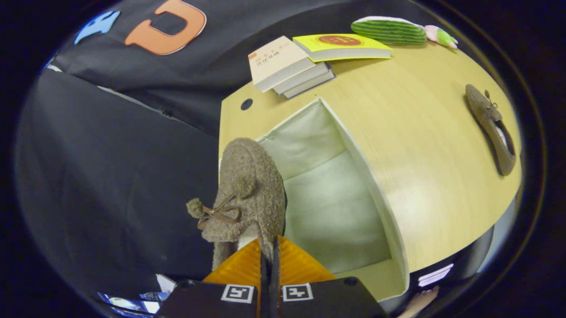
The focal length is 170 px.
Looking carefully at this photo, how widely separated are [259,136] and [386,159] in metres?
0.331

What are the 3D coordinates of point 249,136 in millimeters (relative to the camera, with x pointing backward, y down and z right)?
(-494, -76, -97)

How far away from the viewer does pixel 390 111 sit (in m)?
0.322

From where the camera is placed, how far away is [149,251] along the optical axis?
0.466 m

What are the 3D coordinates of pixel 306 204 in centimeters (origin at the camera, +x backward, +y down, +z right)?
(-32.7, 10.3, 4.8)

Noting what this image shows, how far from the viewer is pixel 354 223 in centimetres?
26.8

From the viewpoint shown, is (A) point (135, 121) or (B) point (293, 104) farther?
(A) point (135, 121)

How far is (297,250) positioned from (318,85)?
489 millimetres

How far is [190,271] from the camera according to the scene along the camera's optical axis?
23.20 inches

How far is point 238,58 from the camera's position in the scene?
58.0cm

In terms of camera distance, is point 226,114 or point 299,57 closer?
point 299,57

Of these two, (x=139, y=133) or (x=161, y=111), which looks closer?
(x=139, y=133)

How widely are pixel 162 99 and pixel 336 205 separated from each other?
88.5 centimetres

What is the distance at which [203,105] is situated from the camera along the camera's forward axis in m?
0.760

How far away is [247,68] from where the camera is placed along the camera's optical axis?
0.641m

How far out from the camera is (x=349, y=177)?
30.7 centimetres

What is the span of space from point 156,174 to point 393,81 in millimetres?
946

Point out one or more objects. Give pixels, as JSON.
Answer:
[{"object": "green striped plush toy", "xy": [390, 31]}, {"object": "wooden desk", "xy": [422, 149]}, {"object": "yellow book", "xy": [342, 46]}, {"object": "storage box", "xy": [347, 133]}]
